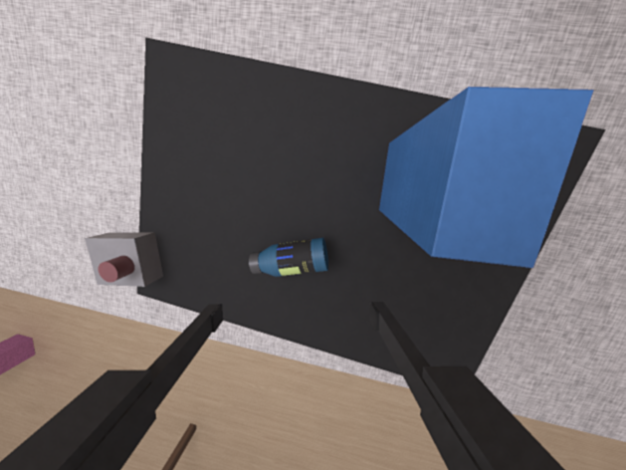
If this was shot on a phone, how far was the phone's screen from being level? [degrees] 16
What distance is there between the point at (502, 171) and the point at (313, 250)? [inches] 8.0
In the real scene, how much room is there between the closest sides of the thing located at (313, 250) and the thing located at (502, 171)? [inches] 3.2
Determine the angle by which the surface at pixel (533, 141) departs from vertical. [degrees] 90
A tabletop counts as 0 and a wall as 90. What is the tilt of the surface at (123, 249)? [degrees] 0
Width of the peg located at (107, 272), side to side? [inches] 1.2
